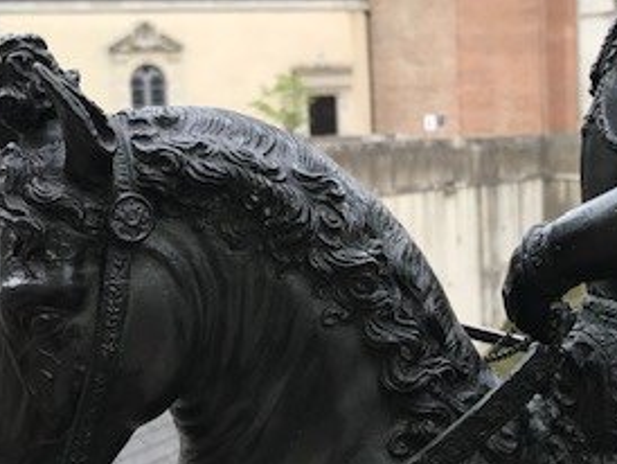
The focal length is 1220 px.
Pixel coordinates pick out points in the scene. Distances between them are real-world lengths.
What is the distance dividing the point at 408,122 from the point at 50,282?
40.4 m

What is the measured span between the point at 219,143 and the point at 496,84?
128ft

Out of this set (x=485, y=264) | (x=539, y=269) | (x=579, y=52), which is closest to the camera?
(x=539, y=269)

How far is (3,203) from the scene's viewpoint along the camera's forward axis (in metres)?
2.24

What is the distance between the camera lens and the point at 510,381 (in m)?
2.28

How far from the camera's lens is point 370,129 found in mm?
43810

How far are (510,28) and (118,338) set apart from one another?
130 feet

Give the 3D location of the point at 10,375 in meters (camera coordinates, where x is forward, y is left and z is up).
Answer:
(2.34, 0.56, -0.27)

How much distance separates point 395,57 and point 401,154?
17207mm

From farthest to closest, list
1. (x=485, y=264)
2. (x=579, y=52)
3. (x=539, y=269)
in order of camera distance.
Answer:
1. (x=579, y=52)
2. (x=485, y=264)
3. (x=539, y=269)

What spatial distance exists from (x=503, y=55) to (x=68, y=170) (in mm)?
39412

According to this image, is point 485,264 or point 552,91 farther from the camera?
point 552,91

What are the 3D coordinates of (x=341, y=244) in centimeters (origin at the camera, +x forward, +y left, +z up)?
(230, -6, -2)

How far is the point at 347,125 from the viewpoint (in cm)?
4362

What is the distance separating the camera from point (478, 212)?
2802 cm

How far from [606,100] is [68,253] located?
1092 millimetres

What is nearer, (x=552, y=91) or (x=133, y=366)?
(x=133, y=366)

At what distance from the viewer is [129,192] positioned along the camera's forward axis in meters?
2.22

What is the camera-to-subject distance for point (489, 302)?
29.1m

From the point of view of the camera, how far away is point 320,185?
2.32 metres

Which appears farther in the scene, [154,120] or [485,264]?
[485,264]

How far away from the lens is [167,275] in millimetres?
2254

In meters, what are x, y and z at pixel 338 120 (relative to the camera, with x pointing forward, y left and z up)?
(43.70, -1.10, 3.98)
